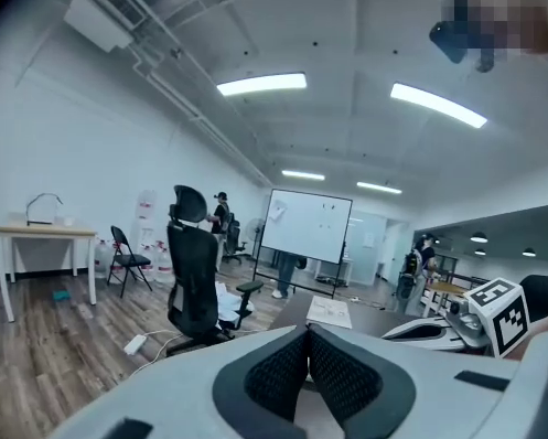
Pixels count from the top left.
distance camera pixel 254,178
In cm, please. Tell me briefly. The depth of pixel 254,178 is 583.9 cm.
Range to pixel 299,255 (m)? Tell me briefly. From the viewpoint of this photo, pixel 299,255 is 2.256 m away.
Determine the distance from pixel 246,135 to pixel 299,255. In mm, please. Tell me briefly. Going straight from pixel 246,135 to pixel 299,255 covers 3719 mm.
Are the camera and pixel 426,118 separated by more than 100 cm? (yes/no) yes
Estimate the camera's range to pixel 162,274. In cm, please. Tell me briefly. The distance from the camera to pixel 162,274 is 229.2 cm.
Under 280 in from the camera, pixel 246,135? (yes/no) yes
